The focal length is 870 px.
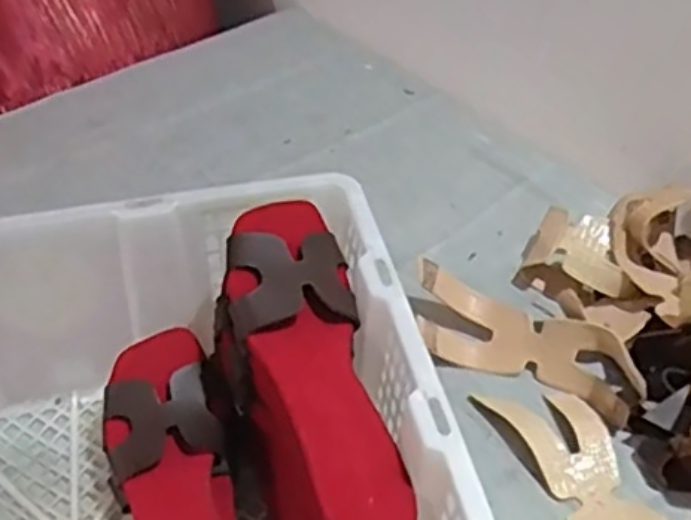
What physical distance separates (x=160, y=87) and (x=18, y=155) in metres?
0.184

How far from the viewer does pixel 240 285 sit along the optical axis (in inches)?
22.28

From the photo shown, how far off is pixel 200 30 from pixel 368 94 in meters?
0.280

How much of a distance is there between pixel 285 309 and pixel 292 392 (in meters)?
0.063

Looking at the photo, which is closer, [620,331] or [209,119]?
[620,331]

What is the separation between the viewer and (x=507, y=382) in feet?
2.298

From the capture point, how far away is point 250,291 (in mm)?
557

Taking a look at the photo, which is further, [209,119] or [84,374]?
[209,119]

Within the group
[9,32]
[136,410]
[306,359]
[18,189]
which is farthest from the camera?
[9,32]

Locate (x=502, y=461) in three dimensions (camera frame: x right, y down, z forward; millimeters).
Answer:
(115, 147, 634)

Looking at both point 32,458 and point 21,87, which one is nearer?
point 32,458

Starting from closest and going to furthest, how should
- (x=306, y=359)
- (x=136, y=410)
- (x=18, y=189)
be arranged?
(x=306, y=359), (x=136, y=410), (x=18, y=189)

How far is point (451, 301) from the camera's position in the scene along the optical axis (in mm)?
715

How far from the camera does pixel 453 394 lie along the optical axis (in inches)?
26.98

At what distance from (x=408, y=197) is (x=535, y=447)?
0.307 meters

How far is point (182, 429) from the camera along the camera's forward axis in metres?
0.582

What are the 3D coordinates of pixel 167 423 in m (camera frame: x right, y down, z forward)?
(-0.121, 0.112, 0.585)

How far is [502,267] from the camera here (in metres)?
0.808

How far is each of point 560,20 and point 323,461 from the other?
57.8cm

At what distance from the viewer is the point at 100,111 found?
95.7 cm

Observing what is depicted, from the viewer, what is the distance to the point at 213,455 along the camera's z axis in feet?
1.907

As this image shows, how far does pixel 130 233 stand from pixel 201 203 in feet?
0.181

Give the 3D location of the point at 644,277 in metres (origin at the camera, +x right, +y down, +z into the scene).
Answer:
(0.244, 0.015, 0.713)
